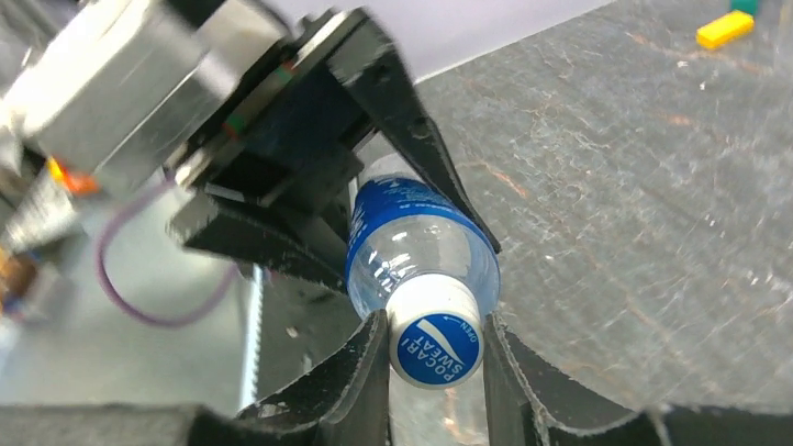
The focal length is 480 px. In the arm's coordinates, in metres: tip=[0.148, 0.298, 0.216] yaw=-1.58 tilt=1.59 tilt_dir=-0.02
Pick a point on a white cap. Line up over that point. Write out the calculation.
White cap: pixel (437, 346)
Where the gripper would land: (438, 318)
Error right in the picture ≈ 0.001 m
Error up in the picture ≈ -0.012 m
Picture right, in the arm's axes = (cos(yaw), sin(yaw)) = (cos(-1.58), sin(-1.58)) = (-0.009, -1.000)
Picture up, in the arm's axes = (-sin(yaw), cos(yaw)) = (1.000, -0.009)
Move = error right × picture right + error up × picture up = 0.001 × (-0.009, -1.000) + (-0.012) × (1.000, -0.009) = (-0.012, -0.001) m
New position = tip + move = (0.148, 0.298) + (-0.012, -0.001) = (0.136, 0.297) m
Length of the move = √((-0.012)² + (-0.001)²) = 0.012 m
Lined up before moving (within 0.02 m)? 0.012 < 0.02, so yes
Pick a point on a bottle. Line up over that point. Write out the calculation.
Bottle: pixel (421, 263)
Where the gripper would land: (438, 318)
Error right in the picture ≈ -0.005 m
Error up in the picture ≈ 0.023 m
Picture right, in the arm's axes = (cos(yaw), sin(yaw)) = (cos(-1.58), sin(-1.58)) = (-0.009, -1.000)
Picture up, in the arm's axes = (-sin(yaw), cos(yaw)) = (1.000, -0.009)
Move = error right × picture right + error up × picture up = -0.005 × (-0.009, -1.000) + 0.023 × (1.000, -0.009) = (0.023, 0.005) m
New position = tip + move = (0.148, 0.298) + (0.023, 0.005) = (0.171, 0.303) m
Length of the move = √(0.023² + 0.005²) = 0.024 m
Lined up before moving (within 0.02 m)? 0.024 ≥ 0.02, so no
